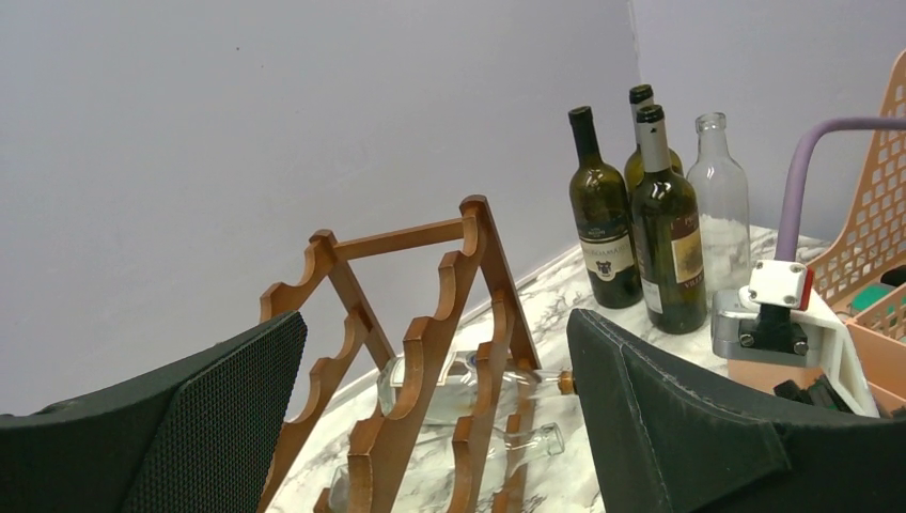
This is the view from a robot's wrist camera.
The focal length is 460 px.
distance, fingertips to the rack at x=381, y=437 - 146 millimeters
